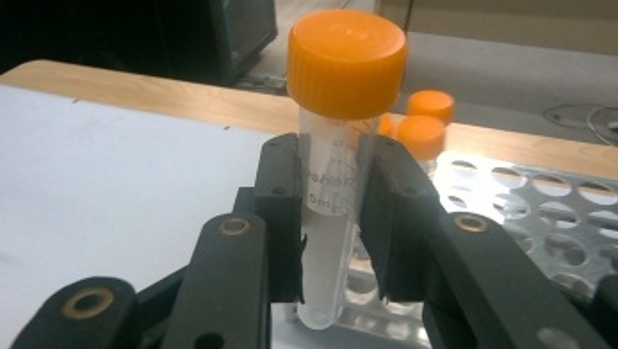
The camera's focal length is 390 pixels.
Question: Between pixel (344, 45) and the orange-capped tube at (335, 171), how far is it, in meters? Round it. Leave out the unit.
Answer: 0.03

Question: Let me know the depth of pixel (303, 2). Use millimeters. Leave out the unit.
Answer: 2600

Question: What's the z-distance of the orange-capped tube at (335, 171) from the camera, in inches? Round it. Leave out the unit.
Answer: 3

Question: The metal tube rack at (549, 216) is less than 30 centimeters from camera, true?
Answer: yes

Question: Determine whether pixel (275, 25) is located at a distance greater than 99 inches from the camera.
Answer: no

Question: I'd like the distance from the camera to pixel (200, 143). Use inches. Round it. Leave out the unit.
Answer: 15

